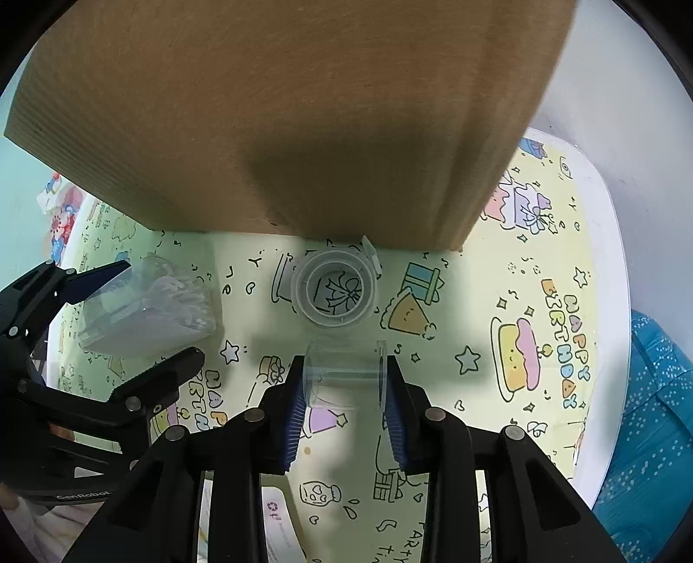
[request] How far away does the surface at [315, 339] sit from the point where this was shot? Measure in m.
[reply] 0.133 m
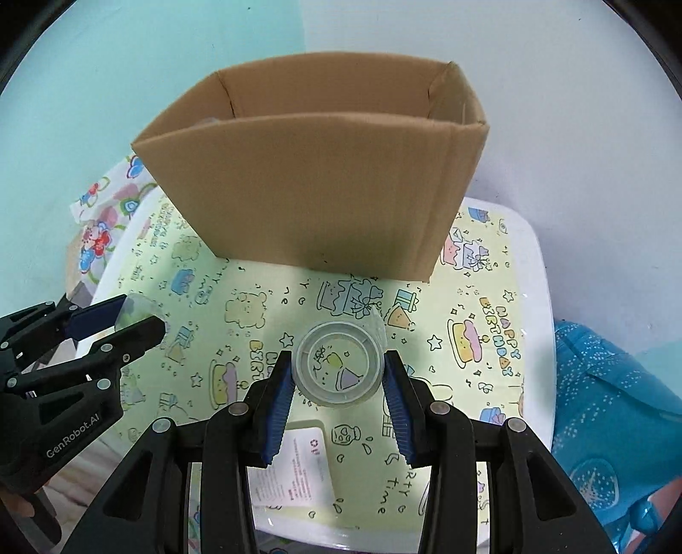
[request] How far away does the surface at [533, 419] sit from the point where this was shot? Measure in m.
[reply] 0.166 m
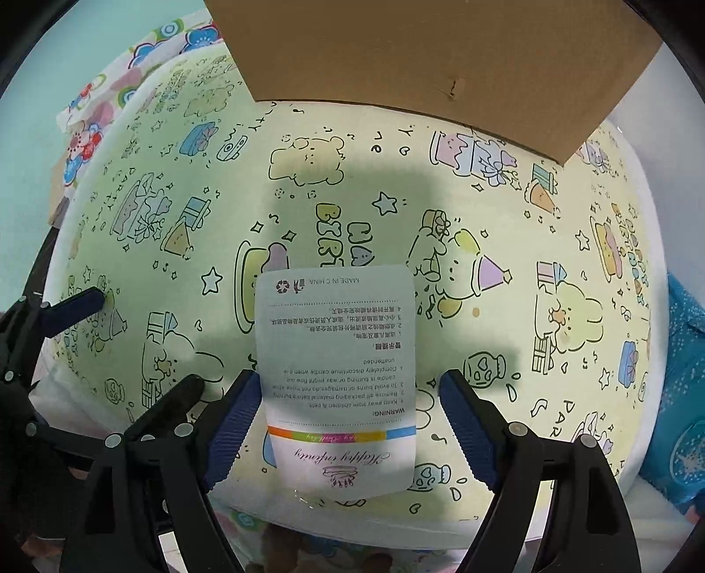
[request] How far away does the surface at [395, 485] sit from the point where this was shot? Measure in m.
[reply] 0.108 m
